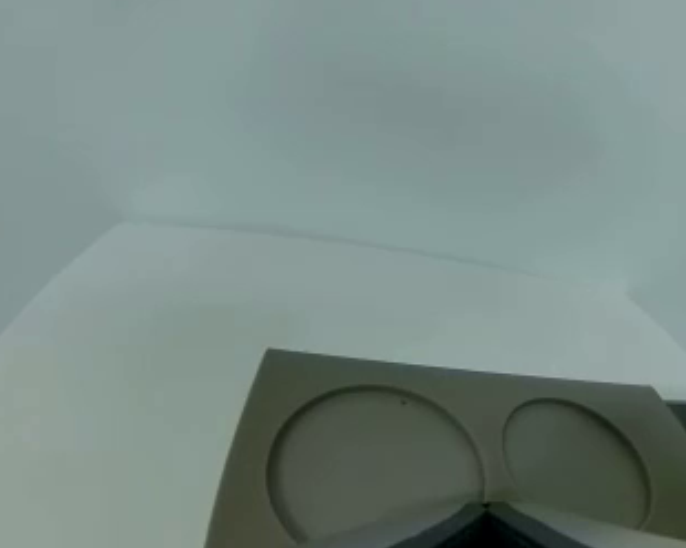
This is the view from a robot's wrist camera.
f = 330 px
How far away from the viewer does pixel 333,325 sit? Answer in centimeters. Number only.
29.5

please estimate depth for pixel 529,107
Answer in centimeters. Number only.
36.0

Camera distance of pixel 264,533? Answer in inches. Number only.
4.2

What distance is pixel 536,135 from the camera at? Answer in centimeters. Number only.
37.4

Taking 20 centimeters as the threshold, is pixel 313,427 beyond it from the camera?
No

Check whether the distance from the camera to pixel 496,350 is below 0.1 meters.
No

